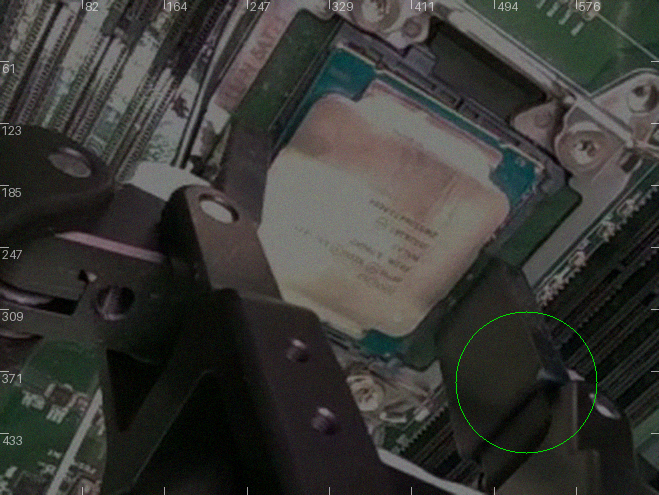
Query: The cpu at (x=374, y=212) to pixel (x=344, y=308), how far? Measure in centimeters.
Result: 2.3 cm.
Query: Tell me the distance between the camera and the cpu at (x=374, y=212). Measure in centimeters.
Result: 15.0 cm.
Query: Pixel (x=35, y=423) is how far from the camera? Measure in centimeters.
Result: 18.8 cm.
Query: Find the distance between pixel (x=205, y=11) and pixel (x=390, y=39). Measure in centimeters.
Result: 3.2 cm.
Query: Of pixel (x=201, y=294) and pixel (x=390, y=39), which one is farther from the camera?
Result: Pixel (x=390, y=39).
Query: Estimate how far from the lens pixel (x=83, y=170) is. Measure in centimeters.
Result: 10.4 cm.
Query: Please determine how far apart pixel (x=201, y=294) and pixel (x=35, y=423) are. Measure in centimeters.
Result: 11.5 cm.
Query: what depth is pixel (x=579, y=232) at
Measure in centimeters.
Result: 16.1 cm.
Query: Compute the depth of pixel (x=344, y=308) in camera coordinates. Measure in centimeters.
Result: 16.1 cm.
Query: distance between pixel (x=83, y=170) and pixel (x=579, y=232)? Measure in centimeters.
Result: 10.0 cm.
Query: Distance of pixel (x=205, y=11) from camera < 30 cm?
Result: Yes.
